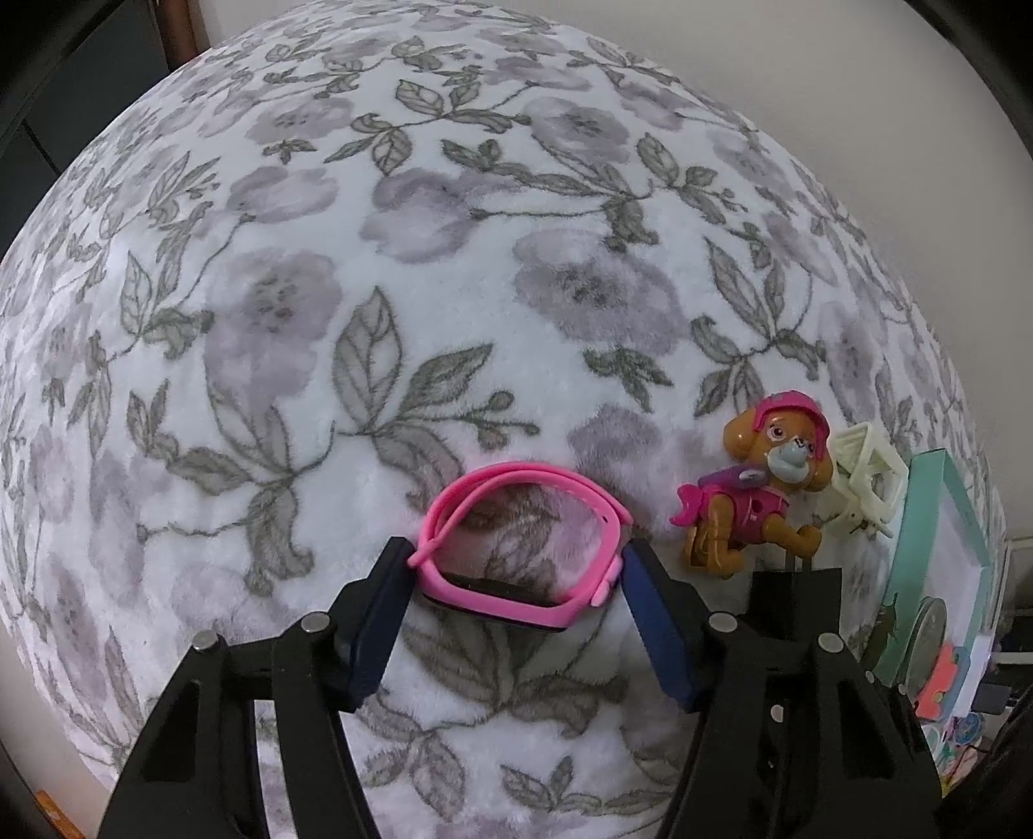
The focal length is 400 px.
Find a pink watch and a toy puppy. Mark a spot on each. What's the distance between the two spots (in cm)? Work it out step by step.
Pink watch: at (489, 598), depth ≈ 10.5 cm
Toy puppy: at (780, 438), depth ≈ 12.0 cm
Difference across the image ≈ 11.2 cm
Depth difference = 12.0 - 10.5 = 1.5 cm
Total distance = √(difference across the image² + depth difference²) = √(11.2² + 1.5²) = 11.3 cm
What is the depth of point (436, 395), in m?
0.131
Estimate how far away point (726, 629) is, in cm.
7.0
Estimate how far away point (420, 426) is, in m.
0.128
